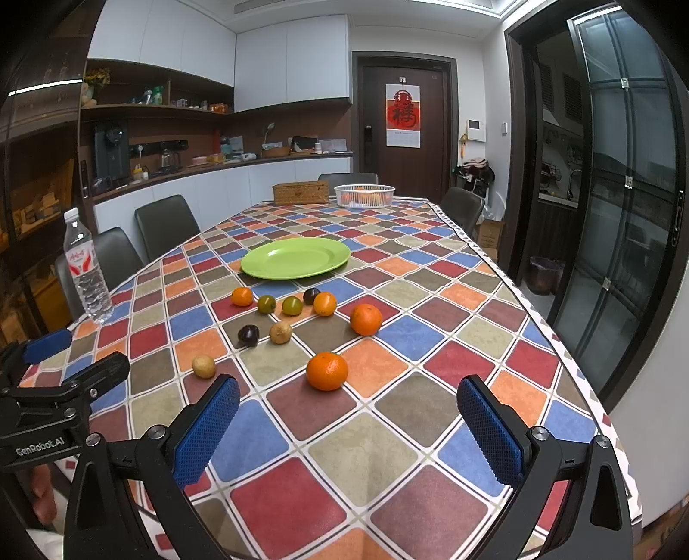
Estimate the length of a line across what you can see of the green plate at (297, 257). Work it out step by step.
Actual size ≈ 21.7 cm
Edges: (241, 266), (349, 250)
Size in pixels = √((349 − 241)² + (266 − 250)²) = 109 px
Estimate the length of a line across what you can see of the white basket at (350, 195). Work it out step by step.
Actual size ≈ 22.9 cm
Edges: (336, 196), (392, 196)
Size in pixels = 392 − 336 = 56 px
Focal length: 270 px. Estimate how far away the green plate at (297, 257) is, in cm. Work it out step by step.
Distance = focal length × actual size / size in pixels = 270 × 21.7 / 109 = 53.8 cm
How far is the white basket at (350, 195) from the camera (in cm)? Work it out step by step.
Distance = focal length × actual size / size in pixels = 270 × 22.9 / 56 = 110.4 cm
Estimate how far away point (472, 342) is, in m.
0.304
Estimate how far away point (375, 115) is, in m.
2.103
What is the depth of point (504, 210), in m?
1.746
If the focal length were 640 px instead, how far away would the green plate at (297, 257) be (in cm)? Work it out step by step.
Distance = focal length × actual size / size in pixels = 640 × 21.7 / 109 = 127.4 cm
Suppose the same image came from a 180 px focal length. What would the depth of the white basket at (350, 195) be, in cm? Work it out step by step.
Distance = focal length × actual size / size in pixels = 180 × 22.9 / 56 = 73.6 cm
